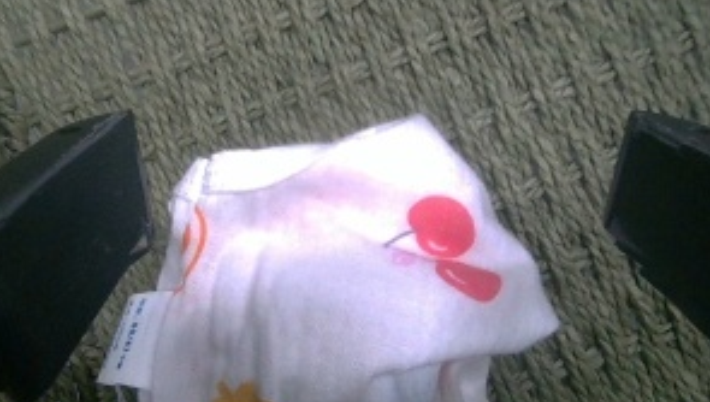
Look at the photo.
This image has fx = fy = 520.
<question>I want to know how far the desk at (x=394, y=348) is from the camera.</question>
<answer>I'd need a view that shows the desk, and this one doesn't.</answer>
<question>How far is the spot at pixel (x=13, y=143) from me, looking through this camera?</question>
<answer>156 millimetres</answer>
